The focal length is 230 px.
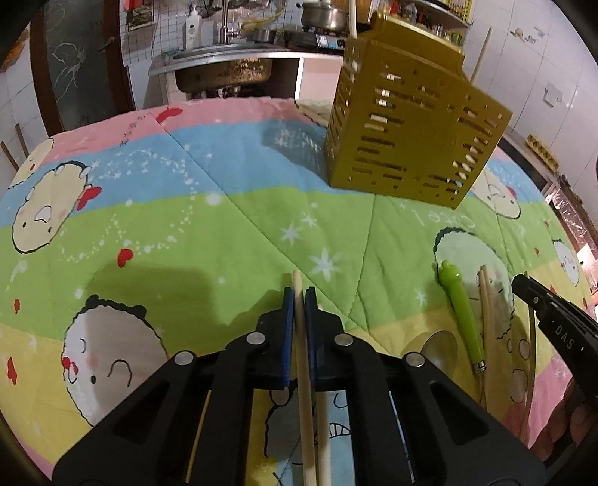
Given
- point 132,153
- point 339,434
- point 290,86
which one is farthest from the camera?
point 290,86

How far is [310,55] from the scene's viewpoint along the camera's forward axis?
76.6 centimetres

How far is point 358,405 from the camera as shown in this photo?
0.045 m

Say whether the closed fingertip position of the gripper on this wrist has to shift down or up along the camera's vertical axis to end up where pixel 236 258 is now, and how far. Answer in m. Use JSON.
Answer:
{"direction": "up", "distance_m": 0.022}

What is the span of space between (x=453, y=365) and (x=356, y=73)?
8.12 inches

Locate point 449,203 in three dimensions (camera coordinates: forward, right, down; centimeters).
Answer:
(21.0, 16.3, -3.7)

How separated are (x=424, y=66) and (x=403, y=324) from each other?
17.4 cm

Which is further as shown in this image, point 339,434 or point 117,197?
point 117,197

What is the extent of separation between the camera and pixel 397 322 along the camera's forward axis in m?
0.129

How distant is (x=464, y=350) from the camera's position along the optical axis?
4.64 inches

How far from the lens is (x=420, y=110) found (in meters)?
0.136

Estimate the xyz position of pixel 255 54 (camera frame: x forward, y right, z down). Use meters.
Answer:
(0.671, -0.166, -0.705)

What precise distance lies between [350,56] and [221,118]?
169 millimetres

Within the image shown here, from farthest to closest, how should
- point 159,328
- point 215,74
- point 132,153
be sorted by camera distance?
point 215,74, point 132,153, point 159,328

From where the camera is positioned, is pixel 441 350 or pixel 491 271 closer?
pixel 441 350

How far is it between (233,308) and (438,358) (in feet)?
0.413

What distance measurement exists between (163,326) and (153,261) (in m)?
0.046

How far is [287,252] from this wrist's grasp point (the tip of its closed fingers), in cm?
3.4

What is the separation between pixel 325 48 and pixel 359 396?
1.221 metres

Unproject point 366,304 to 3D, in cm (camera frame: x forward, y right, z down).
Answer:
(13.5, 4.2, 4.1)

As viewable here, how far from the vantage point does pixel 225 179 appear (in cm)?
18.2

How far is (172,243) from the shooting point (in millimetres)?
143

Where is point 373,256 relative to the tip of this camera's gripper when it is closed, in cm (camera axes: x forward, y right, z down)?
(2.6, 5.3, -2.2)

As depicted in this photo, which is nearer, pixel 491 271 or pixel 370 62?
pixel 370 62

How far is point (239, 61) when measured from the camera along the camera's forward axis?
0.718 m

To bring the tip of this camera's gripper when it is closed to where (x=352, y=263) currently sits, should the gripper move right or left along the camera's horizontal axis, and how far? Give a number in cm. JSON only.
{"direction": "right", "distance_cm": 3.6}

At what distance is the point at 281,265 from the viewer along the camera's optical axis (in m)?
0.145
